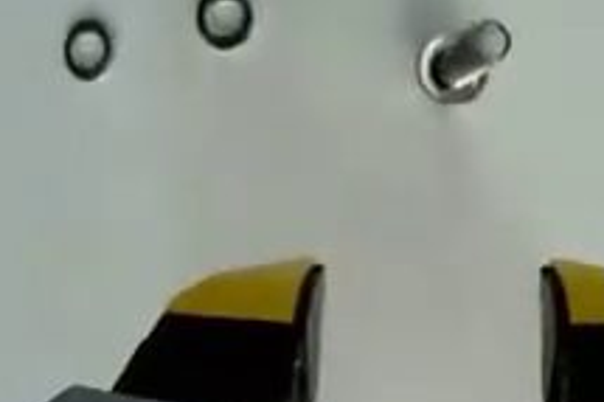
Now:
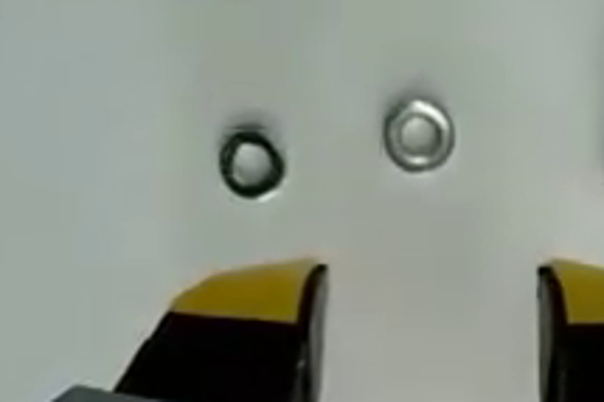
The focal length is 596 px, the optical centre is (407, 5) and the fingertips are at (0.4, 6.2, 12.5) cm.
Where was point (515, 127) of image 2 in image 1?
[316, 3]
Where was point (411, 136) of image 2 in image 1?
[221, 16]
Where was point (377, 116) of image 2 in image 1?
out of view
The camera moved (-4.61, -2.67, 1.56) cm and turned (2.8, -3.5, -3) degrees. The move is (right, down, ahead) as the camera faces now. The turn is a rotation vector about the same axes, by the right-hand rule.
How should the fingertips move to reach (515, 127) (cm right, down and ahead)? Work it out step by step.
Match in image 1: (316, 3)
Lens distortion: small
Without the rotation = (316, 3) rotated by (-2.8, 3.5, 3) degrees = (352, 28)
Parallax in x = 352 - 515 = -163 px
Pixels from centre = 352 - 407 = -55 px
Depth = (focal length * move right - pixels from centre * move ahead) / parallax = (596 * (-4.61) - (-55) * 1.56) / (-163) = (-2747.56 - (-85.8)) / (-163) = -2661.76 / (-163) = 16.3 cm
Right of the camera = (x - centre x) * depth / focal length = (515 - 407) * 16.3 / 596 = 3.0 cm
Down from the camera = (y - centre y) * depth / focal length = (127 - 5) * 16.3 / 596 = 3.3 cm
From the fingertips = (right, down, depth) - fingertips = (3.0, 3.3, 16.3) - (0.4, 6.2, 12.5) = (2.6, -2.9, 3.8) cm
Between the fingers? no
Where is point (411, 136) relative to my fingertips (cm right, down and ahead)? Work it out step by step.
Match in image 1: (221, 16)
Lens distortion: small
Without the rotation = (221, 16) rotated by (-2.8, 3.5, 3) degrees = (259, 36)
Parallax in x = 259 - 411 = -152 px
Pixels from centre = 259 - 407 = -148 px
Depth = (focal length * move right - pixels from centre * move ahead) / parallax = (596 * (-4.61) - (-148) * 1.56) / (-152) = (-2747.56 - (-230.88)) / (-152) = -2516.68 / (-152) = 16.6 cm
Right of the camera = (x - centre x) * depth / focal length = (411 - 407) * 16.6 / 596 = 0.1 cm
Down from the camera = (y - centre y) * depth / focal length = (136 - 5) * 16.6 / 596 = 3.6 cm
From the fingertips = (right, down, depth) - fingertips = (0.1, 3.6, 16.6) - (0.4, 6.2, 12.5) = (-0.3, -2.6, 4.1) cm
Between the fingers? no
